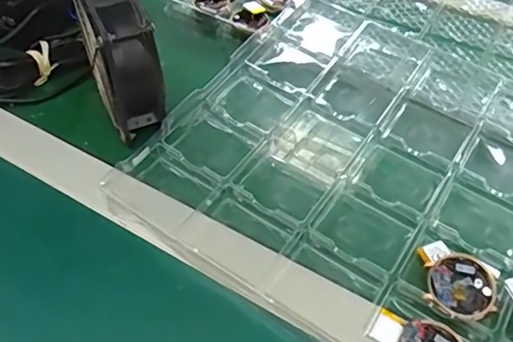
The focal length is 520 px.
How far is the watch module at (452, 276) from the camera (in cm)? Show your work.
Opposite edges: (417, 252), (497, 290)
Physical size ≈ 6.1 cm
Size in the image = √((497 − 417)² + (290 − 252)²) = 89 px
Depth = focal length × physical size / size in the image = 520 × 6.1 / 89 = 35.6 cm
